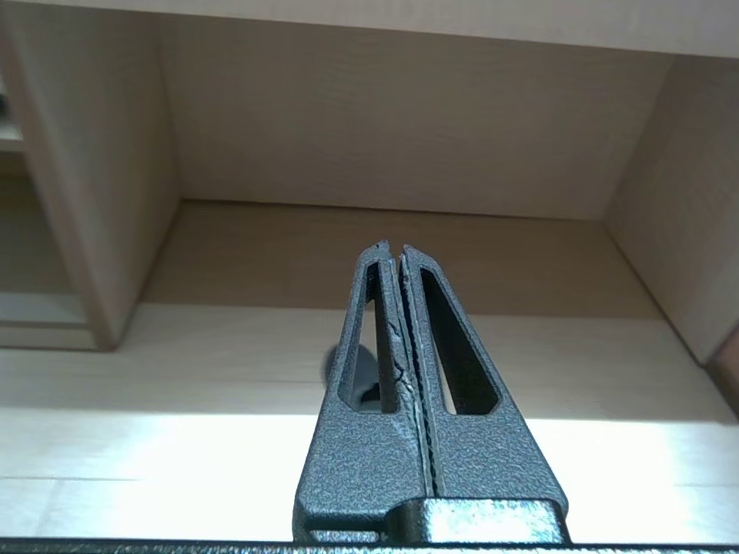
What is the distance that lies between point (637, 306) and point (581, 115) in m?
0.479

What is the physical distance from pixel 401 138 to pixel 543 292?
0.507 meters

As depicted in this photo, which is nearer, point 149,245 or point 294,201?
point 149,245

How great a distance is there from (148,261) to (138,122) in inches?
11.52

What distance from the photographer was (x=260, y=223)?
1.275 meters

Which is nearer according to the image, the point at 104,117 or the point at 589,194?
the point at 104,117

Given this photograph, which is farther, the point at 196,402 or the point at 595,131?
the point at 595,131

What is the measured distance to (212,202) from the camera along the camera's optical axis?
132.6cm

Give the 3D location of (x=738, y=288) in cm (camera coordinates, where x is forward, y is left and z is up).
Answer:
(95.5, -70.3, -2.1)

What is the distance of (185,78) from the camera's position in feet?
3.709

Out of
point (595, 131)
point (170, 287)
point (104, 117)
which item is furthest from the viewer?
point (595, 131)

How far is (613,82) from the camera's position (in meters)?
1.176

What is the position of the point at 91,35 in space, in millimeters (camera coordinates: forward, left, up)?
(760, 434, 376)

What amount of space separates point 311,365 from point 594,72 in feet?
3.036

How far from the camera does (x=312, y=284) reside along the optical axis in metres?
1.123

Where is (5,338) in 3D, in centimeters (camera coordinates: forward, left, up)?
(89.3, 67.2, -11.3)

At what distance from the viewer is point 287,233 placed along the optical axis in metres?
1.252

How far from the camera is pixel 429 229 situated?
1.325 m

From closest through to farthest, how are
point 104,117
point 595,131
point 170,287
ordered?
1. point 104,117
2. point 170,287
3. point 595,131

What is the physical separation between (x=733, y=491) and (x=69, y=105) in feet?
4.007

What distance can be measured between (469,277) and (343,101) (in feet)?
1.690

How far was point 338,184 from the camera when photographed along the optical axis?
1316 millimetres

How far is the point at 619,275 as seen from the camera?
1.251 meters
